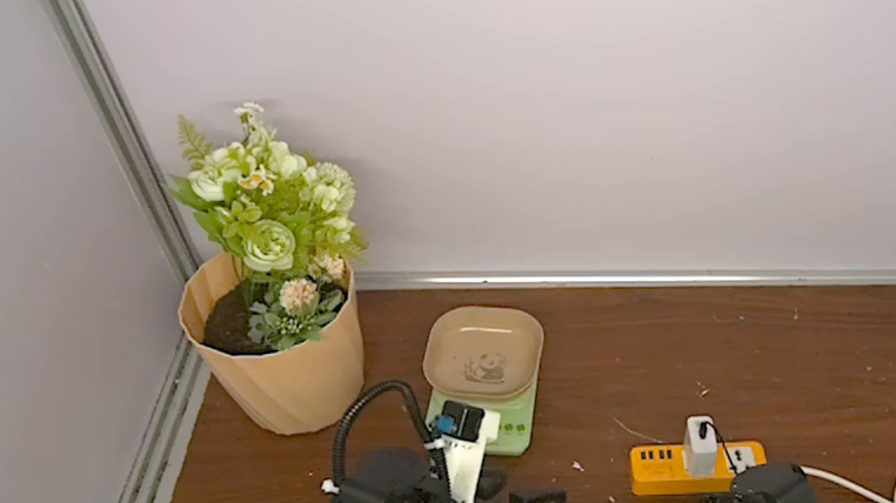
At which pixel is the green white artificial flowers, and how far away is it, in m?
(285, 223), 0.918 m
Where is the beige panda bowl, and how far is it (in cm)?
(472, 353), 110.3 cm
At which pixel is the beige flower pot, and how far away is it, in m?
(287, 344), 0.921 m
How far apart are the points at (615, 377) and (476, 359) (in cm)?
18.6
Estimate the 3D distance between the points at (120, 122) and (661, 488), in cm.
78.6
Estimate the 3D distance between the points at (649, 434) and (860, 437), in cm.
26.3
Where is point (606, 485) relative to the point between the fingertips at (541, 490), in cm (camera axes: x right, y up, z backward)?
7.4, -2.1, -16.9
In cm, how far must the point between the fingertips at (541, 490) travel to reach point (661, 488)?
22.0
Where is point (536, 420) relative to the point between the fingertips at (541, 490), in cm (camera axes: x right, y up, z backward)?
-0.9, 5.4, -22.2
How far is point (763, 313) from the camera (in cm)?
120.5
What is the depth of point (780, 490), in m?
0.708
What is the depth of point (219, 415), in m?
1.088
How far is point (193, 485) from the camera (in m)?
1.043
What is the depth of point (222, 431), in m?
1.074
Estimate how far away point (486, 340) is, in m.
1.089
